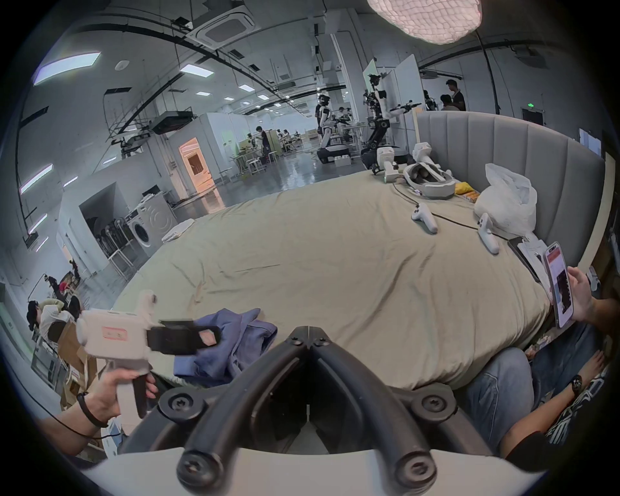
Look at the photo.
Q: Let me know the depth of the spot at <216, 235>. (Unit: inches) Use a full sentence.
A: The spot at <216, 235> is at a depth of 34 inches.
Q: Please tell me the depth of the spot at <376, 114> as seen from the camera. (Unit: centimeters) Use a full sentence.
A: The spot at <376, 114> is at a depth of 212 centimeters.
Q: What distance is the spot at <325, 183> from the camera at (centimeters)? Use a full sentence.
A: Relative to the camera, the spot at <325, 183> sits at a depth of 108 centimeters.
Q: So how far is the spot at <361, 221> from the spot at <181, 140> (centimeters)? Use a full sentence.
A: distance from the spot at <361, 221> to the spot at <181, 140> is roughly 826 centimeters
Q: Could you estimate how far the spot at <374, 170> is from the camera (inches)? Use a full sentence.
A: The spot at <374, 170> sits 39 inches from the camera.
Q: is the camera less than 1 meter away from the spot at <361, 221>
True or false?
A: True.
